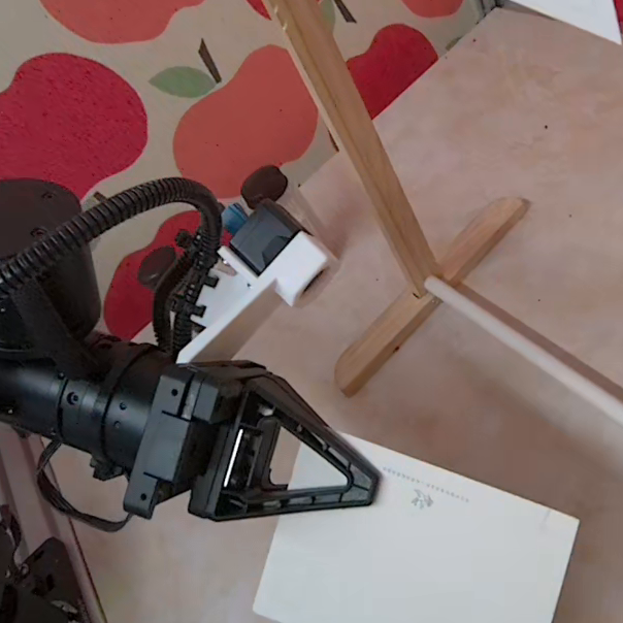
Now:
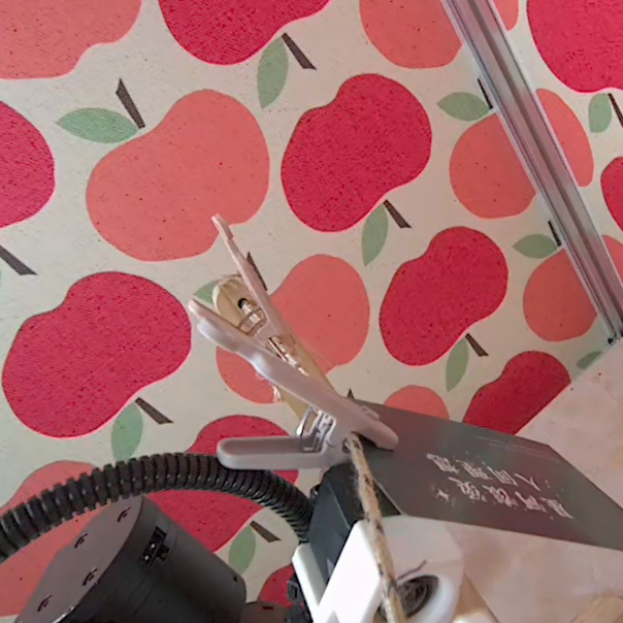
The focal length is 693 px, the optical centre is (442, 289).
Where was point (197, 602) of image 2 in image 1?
moved
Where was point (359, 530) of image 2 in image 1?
moved
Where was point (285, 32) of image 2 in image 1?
out of view
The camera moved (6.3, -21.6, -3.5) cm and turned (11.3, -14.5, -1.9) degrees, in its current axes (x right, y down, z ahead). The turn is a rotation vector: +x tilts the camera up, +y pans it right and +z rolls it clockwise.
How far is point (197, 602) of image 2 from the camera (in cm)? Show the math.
Match in image 1: it moved, so can't triangulate
Depth by eye: about 26.0 cm
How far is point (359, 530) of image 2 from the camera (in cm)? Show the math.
Match in image 1: it moved, so can't triangulate
Depth by eye: about 20.1 cm
